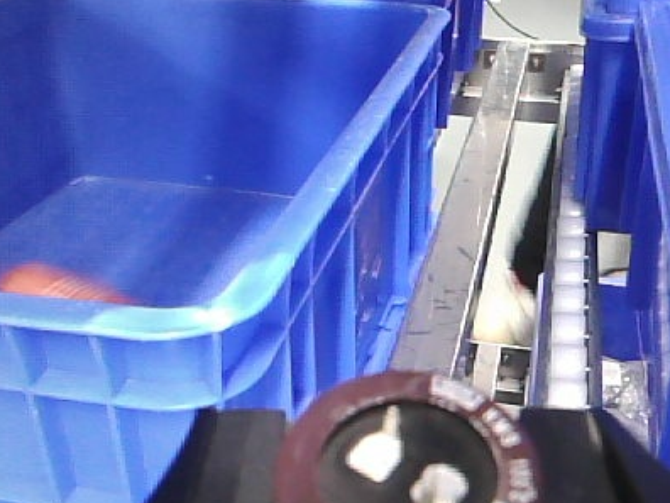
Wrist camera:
Find the real distance, not the image one, between the dark brown cylindrical capacitor located at 411,483 and the point at 56,4. Answer in a sentence.
Measured in 3D, the distance from the dark brown cylindrical capacitor located at 411,483 to the point at 56,4 is 62.3 centimetres.
How far away does the blue bin located at 198,116 sit from the point where this was shot? Answer in a sentence.
By my estimate, the blue bin located at 198,116 is 65.4 centimetres from the camera.
what depth is the dark brown cylindrical capacitor located at 411,483 at
Answer in a sentence.
The picture puts the dark brown cylindrical capacitor located at 411,483 at a depth of 8.6 centimetres.
How far from the camera would you say the point at 198,131 is? Answer in a sentence.
In camera coordinates, the point at 198,131 has a depth of 66.0 centimetres.
What is the direct line distance between the point at 24,97 and the blue bin located at 198,116? Answer in a sentence.
The distance of the point at 24,97 from the blue bin located at 198,116 is about 12.2 centimetres.
Find the depth of the point at 120,205. Answer in a sentence.
The camera is separated from the point at 120,205 by 65.6 centimetres.
Which one's nearer, the point at 24,97 or the point at 241,331? Answer in a sentence.
Between the point at 241,331 and the point at 24,97, the nearer to the camera turns out to be the point at 241,331.
farther from camera: the point at 9,85 than the point at 599,491?
Yes
